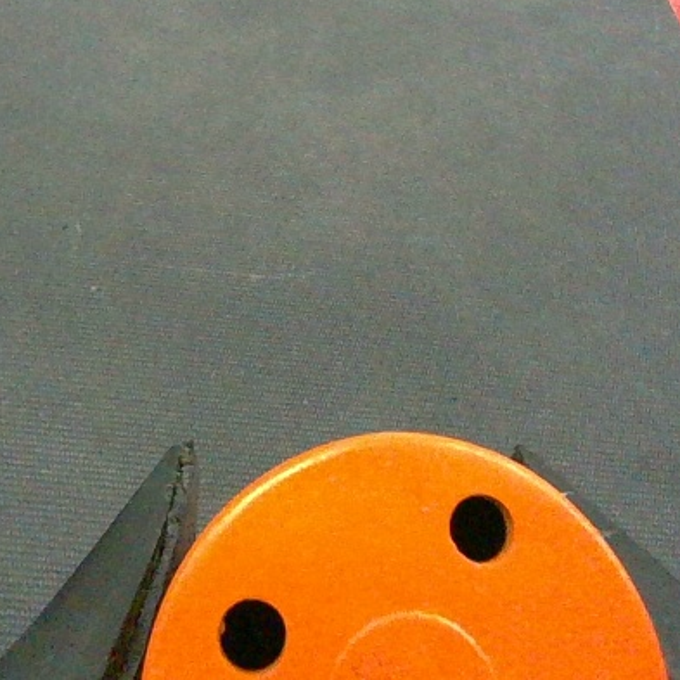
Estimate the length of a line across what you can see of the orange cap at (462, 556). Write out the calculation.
True size ≈ 4.1 cm
Opposite edges: (187, 556), (615, 556)
Apparent size = 615 - 187 = 428 px
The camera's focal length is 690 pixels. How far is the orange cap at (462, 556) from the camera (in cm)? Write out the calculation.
Distance = focal length * true size / apparent size = 690 * 4.1 / 428 = 6.6 cm
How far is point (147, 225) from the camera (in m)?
0.320
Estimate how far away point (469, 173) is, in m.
0.365
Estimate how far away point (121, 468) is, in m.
0.251
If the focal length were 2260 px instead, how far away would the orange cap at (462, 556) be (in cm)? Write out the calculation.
Distance = focal length * true size / apparent size = 2260 * 4.1 / 428 = 21.6 cm
